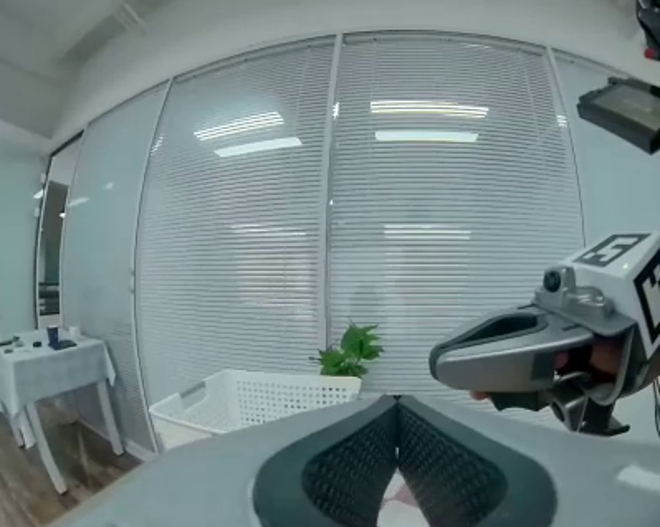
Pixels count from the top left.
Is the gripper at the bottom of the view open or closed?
Closed, with its tips touching

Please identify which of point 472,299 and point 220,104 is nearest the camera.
point 472,299

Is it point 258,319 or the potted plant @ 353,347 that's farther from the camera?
point 258,319

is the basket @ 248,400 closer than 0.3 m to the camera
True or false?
false

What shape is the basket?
Roughly rectangular, with an open top

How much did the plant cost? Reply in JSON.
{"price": null, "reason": "can't tell from the photo"}

